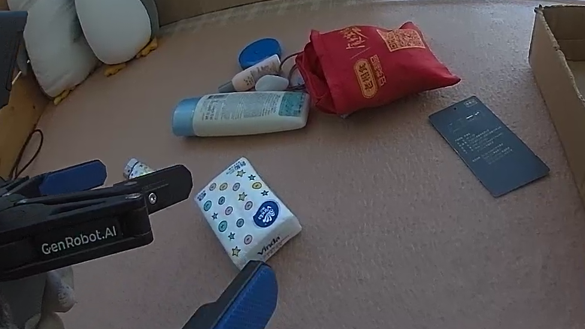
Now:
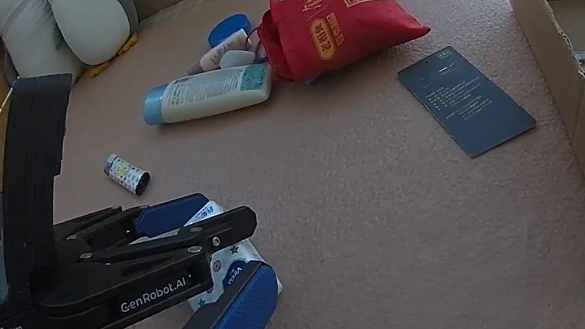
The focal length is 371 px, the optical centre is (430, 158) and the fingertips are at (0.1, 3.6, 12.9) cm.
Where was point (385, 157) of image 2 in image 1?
[418, 192]
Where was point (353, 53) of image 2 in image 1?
[392, 94]
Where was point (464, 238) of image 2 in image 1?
[489, 266]
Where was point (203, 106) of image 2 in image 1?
[239, 125]
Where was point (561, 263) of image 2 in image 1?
[569, 290]
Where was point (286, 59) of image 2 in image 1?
[331, 93]
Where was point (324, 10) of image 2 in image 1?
[368, 51]
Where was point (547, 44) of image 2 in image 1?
[564, 102]
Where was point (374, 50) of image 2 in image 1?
[408, 92]
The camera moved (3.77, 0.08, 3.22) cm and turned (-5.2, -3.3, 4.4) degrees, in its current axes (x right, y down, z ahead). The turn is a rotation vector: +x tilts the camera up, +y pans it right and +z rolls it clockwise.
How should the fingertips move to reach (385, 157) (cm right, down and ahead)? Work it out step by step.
Match in image 1: (418, 192)
Lens distortion: small
Without the rotation = (418, 192) rotated by (5.2, 3.3, -4.4) degrees = (441, 158)
Disparity in x = 441 - 385 = 56 px
Pixels from centre = 441 - 430 = 11 px
Depth = (focal length * move right - pixels from centre * move ahead) / disparity = (371 * 3.77 - 11 * 3.22) / 56 = (1398.67 - 35.42) / 56 = 1363.25 / 56 = 24.3 cm
Right of the camera = (x - centre x) * depth / focal length = (385 - 430) * 24.3 / 371 = -2.9 cm
Down from the camera = (y - centre y) * depth / focal length = (157 - 158) * 24.3 / 371 = -0.1 cm
Offset = (right, down, depth) - fingertips = (-2.9, -0.1, 24.3) - (0.1, 3.6, 12.9) = (-3.0, -3.7, 11.4) cm
Would closing now pinch that exact spot? no
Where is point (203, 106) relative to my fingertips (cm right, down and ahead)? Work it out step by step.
Match in image 1: (239, 125)
Lens distortion: too large to triangulate
Depth ≈ 26.5 cm
Right of the camera ≈ -19.0 cm
Down from the camera ≈ -4.3 cm
Offset = (right, down, depth) - fingertips = (-19.0, -4.3, 26.5) - (0.1, 3.6, 12.9) = (-19.1, -7.9, 13.6) cm
Would closing now pinch that exact spot? no
